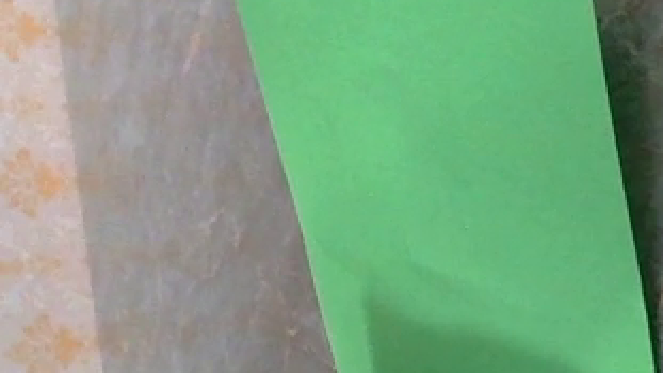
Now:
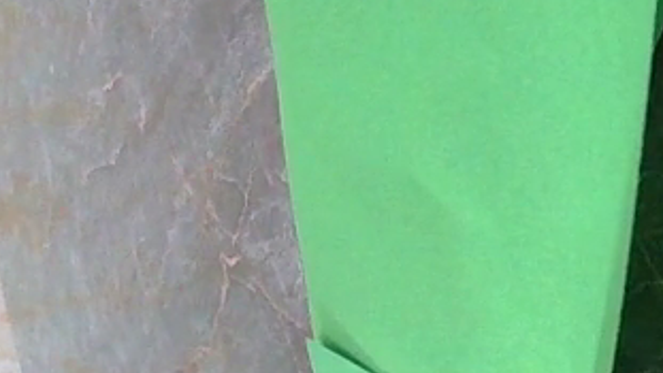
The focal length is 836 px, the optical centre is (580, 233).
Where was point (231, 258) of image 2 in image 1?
[292, 330]
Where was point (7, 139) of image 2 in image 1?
[126, 270]
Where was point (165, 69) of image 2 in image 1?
[255, 203]
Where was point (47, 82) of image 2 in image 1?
[166, 221]
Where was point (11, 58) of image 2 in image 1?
[138, 206]
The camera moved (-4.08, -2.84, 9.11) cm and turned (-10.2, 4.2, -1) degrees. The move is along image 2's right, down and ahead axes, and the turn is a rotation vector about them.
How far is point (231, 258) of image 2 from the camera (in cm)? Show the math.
In image 1: (292, 330)
Lens distortion: small
With the camera's turn undone = (292, 330) rotated by (10.2, -4.2, 1) degrees = (222, 176)
Shift in y = 176 - 258 = -82 px
Pixels from centre = 176 - 233 = -57 px
Depth = (focal length * move down - pixels from centre * move ahead) / shift = (836 * (-2.84) - (-57) * 9.11) / (-82) = (-2374.24 - (-519.27)) / (-82) = -1854.97 / (-82) = 22.6 cm
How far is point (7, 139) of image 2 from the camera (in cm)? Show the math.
In image 1: (126, 270)
Lens distortion: too large to triangulate
Estimated depth ≈ 44.2 cm
